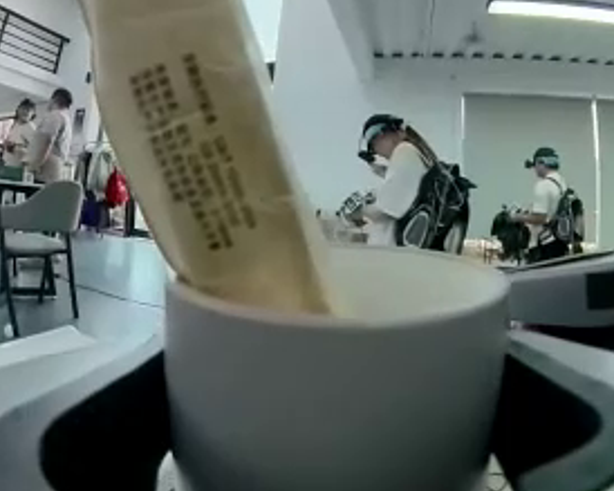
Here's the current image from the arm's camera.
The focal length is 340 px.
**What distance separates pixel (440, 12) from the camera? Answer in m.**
2.463

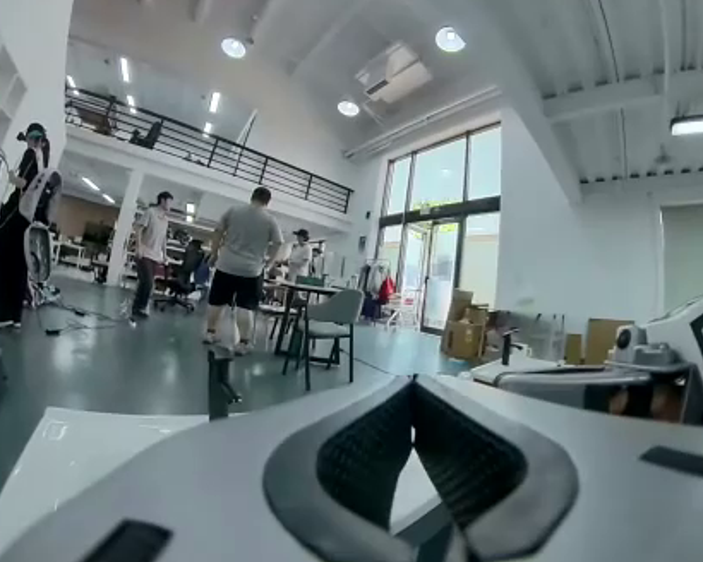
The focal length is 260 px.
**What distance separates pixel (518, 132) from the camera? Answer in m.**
3.479

